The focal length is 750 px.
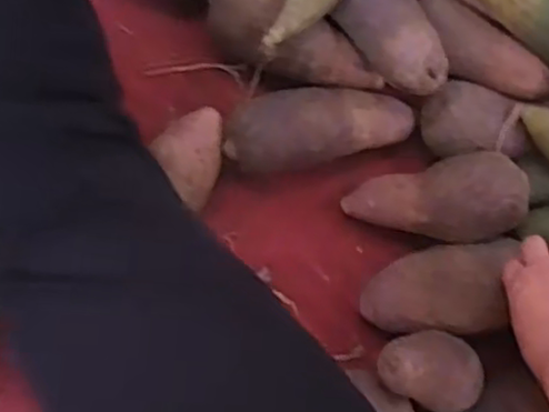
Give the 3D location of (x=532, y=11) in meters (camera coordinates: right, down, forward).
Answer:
(0.235, -0.177, 0.672)

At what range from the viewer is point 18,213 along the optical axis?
17.19 inches

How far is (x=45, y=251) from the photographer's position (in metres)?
0.44

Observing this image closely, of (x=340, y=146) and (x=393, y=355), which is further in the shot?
(x=340, y=146)

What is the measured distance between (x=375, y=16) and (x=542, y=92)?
0.18 meters

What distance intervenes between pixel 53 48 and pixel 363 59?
33.8cm

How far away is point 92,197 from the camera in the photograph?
440 mm

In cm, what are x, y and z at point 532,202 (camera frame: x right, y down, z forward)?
(25.9, -0.4, 74.4)

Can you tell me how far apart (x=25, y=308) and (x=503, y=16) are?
495 millimetres

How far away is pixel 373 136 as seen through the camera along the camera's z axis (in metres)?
0.71

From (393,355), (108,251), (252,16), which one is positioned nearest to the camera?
(108,251)

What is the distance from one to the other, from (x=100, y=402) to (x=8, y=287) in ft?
0.29

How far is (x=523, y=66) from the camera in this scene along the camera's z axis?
708 millimetres

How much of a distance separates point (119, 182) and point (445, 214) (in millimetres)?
318

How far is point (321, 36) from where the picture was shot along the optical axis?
0.70m

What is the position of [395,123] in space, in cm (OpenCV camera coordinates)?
(11.7, -8.0, 72.3)

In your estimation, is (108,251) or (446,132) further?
(446,132)

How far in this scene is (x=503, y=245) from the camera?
0.71 metres

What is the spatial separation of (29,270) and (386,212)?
0.36m

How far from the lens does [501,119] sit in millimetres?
710

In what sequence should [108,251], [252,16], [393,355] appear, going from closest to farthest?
[108,251], [393,355], [252,16]

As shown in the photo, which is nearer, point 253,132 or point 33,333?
point 33,333

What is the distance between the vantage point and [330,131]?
26.76 inches
